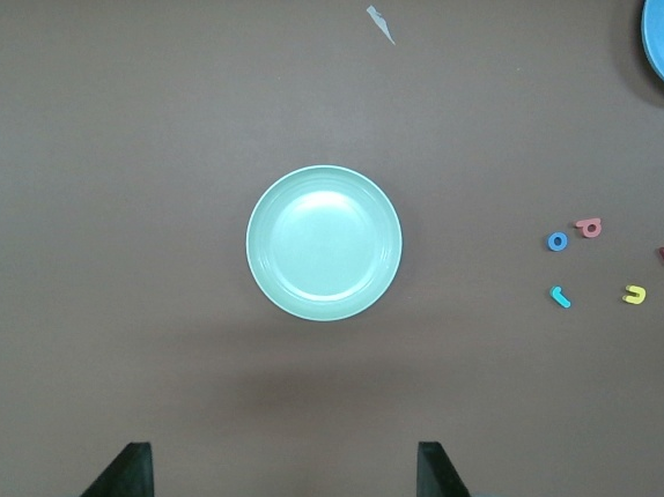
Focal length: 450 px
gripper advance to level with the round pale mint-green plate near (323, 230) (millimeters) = 432
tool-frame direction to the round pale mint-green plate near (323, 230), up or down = up
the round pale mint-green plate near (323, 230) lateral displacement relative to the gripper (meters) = right: 0.021
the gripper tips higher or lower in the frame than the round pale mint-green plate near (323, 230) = lower
